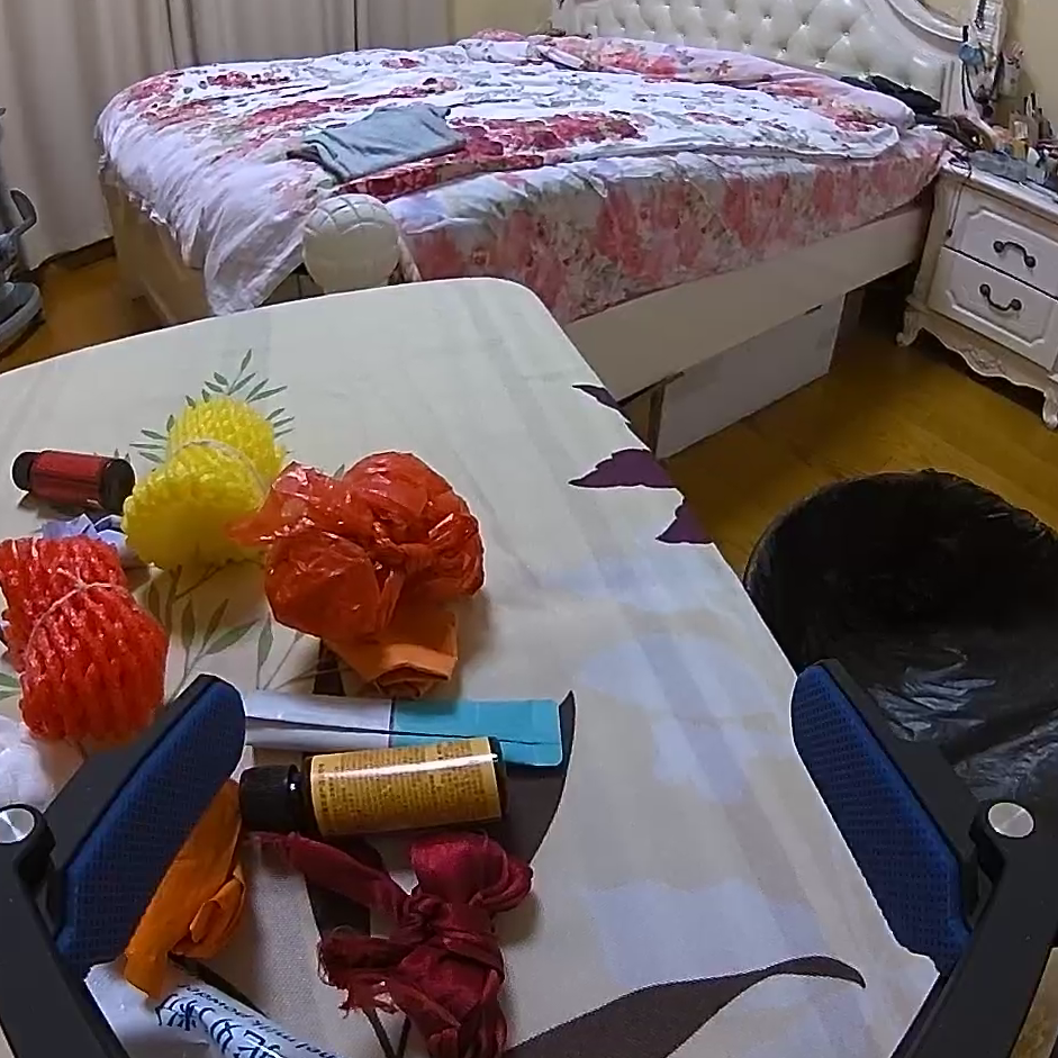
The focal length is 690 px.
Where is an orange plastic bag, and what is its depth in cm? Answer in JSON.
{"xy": [371, 537], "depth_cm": 19.9}
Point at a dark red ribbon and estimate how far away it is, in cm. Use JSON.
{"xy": [434, 969], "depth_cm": 12.3}
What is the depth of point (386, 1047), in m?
0.123
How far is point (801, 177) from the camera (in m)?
1.038
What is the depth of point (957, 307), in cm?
151.6
